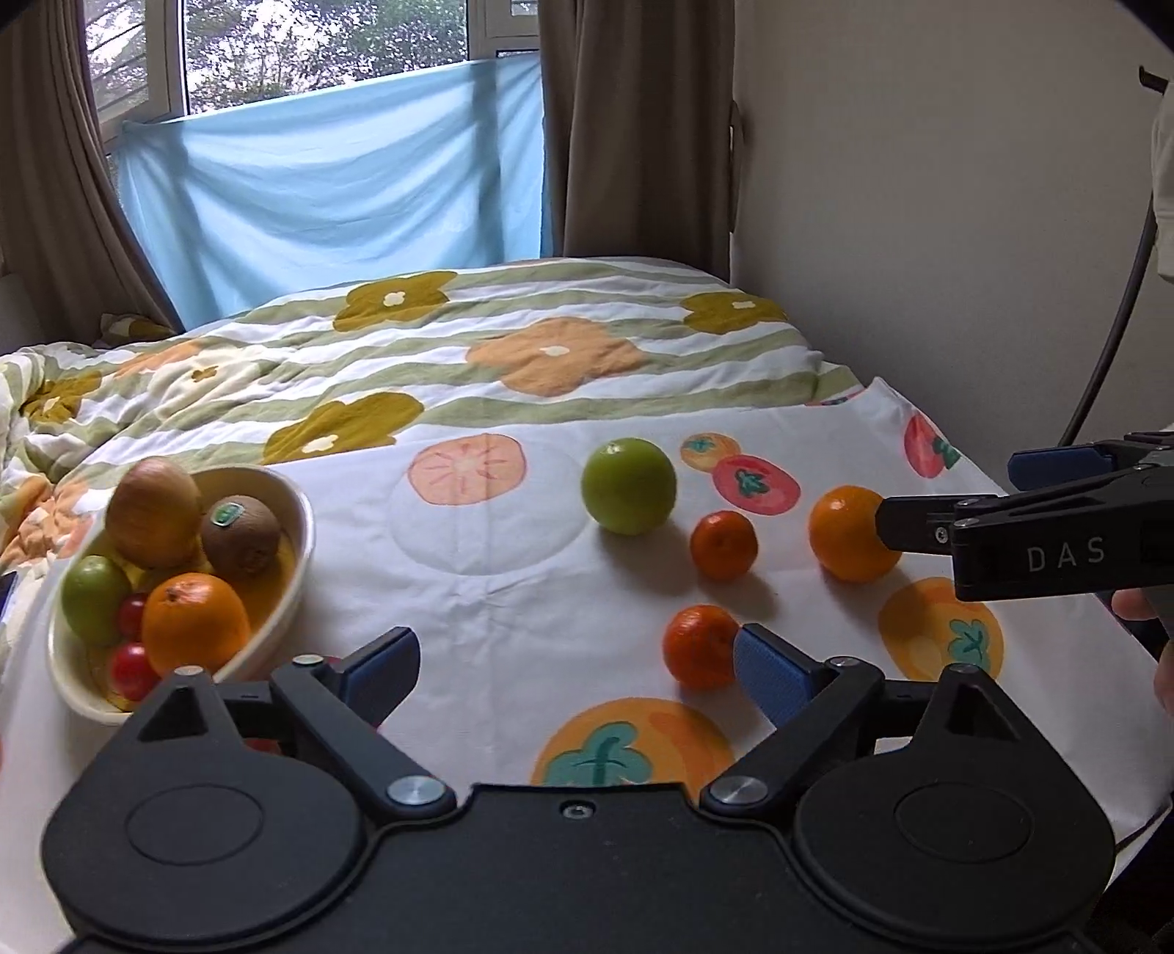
Where is the green apple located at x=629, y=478 located with respect to the camera? Answer as x, y, z in centimeters, with axes x forward, y right, z up. (29.3, 2.8, 1.6)
